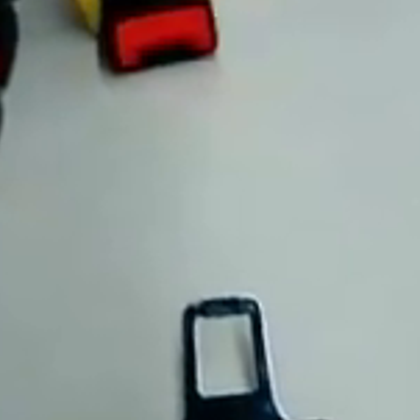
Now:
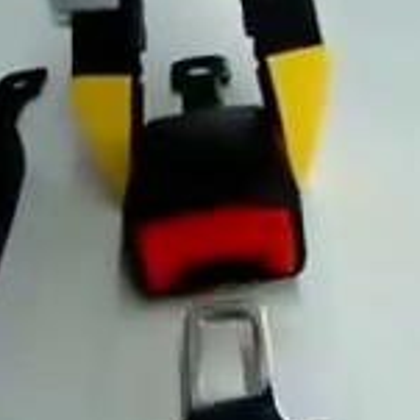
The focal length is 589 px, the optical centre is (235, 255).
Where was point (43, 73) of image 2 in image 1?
out of view
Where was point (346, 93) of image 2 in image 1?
out of view
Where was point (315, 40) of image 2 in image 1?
out of view
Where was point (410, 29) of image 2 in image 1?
out of view
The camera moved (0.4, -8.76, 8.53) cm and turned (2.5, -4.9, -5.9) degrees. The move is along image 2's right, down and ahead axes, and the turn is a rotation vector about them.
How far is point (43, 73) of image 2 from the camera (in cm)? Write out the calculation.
In image 1: out of view, so can't triangulate
Depth ≈ 28.0 cm
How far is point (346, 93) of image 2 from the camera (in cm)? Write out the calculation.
In image 1: out of view, so can't triangulate
Depth ≈ 25.3 cm
